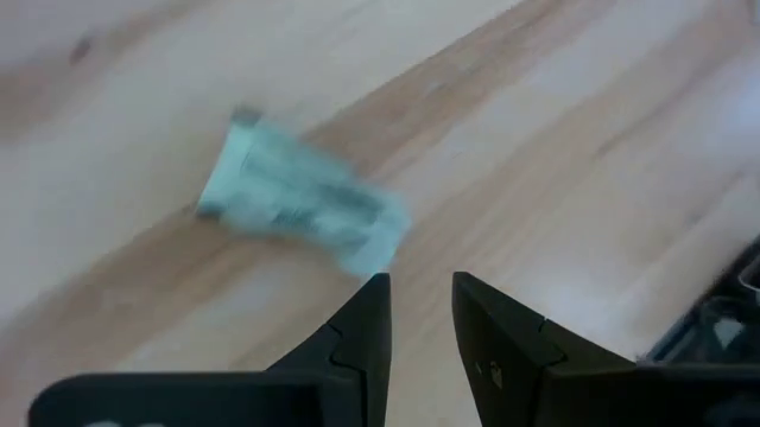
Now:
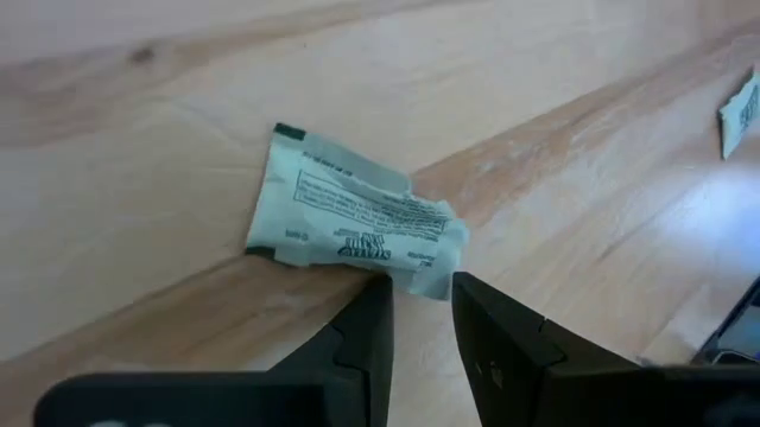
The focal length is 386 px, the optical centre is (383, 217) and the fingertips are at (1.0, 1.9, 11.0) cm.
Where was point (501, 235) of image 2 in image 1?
[462, 148]
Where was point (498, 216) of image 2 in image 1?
[455, 130]
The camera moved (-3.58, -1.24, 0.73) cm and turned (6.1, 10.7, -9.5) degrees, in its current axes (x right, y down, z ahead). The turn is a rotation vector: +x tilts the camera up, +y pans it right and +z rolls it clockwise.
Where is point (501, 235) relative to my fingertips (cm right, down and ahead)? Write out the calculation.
Match in image 1: (462, 148)
Lens distortion: small
With the camera's turn undone = (462, 148) rotated by (-6.1, -10.7, 9.5) degrees = (395, 198)
Disparity in x = 395 - 501 = -106 px
Pixels from centre = 395 - 383 = 12 px
Depth = (focal length × move right - pixels from centre × move ahead) / disparity = (386 × (-3.58) - 12 × 0.73) / (-106) = (-1381.88 - 8.76) / (-106) = -1390.64 / (-106) = 13.1 cm
Right of the camera = (x - centre x) × depth / focal length = (501 - 383) × 13.1 / 386 = 4.0 cm
Down from the camera = (y - centre y) × depth / focal length = (235 - 217) × 13.1 / 386 = 0.6 cm
Offset = (right, down, depth) - fingertips = (4.0, 0.6, 13.1) - (1.0, 1.9, 11.0) = (3.0, -1.3, 2.1) cm
Between the fingers? no
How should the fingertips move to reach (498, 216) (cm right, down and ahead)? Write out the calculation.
Match in image 1: (455, 130)
Lens distortion: small
With the camera's turn undone = (455, 130) rotated by (-6.1, -10.7, 9.5) degrees = (391, 180)
Disparity in x = 391 - 498 = -107 px
Pixels from centre = 391 - 383 = 8 px
Depth = (focal length × move right - pixels from centre × move ahead) / disparity = (386 × (-3.58) - 8 × 0.73) / (-107) = (-1381.88 - 5.84) / (-107) = -1387.72 / (-107) = 13.0 cm
Right of the camera = (x - centre x) × depth / focal length = (498 - 383) × 13.0 / 386 = 3.9 cm
Down from the camera = (y - centre y) × depth / focal length = (216 - 217) × 13.0 / 386 = 0.0 cm
Offset = (right, down, depth) - fingertips = (3.9, 0.0, 13.0) - (1.0, 1.9, 11.0) = (2.9, -1.9, 2.0) cm
Between the fingers? no
